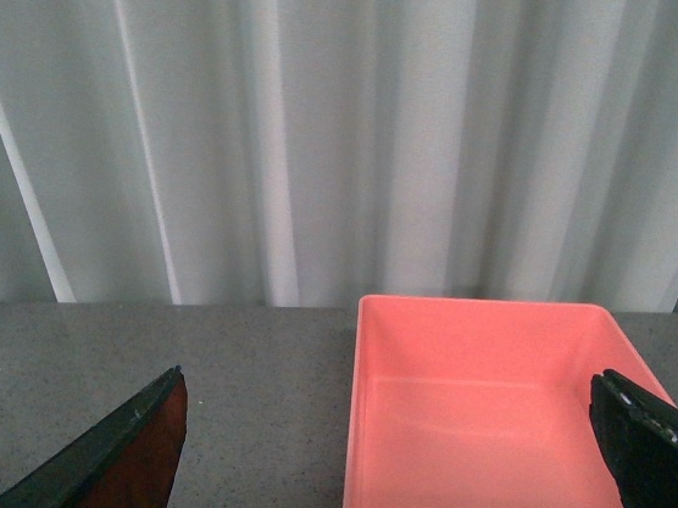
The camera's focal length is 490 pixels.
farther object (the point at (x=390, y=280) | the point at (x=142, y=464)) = the point at (x=390, y=280)
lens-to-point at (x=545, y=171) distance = 55.7 cm
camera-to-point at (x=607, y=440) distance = 9.2 cm
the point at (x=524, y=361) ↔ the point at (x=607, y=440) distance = 45.1 cm
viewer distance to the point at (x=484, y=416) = 48.2 cm
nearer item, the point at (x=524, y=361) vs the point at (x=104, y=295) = the point at (x=524, y=361)
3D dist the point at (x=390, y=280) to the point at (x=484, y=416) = 22.8 cm
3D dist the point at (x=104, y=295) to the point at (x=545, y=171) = 61.3 cm
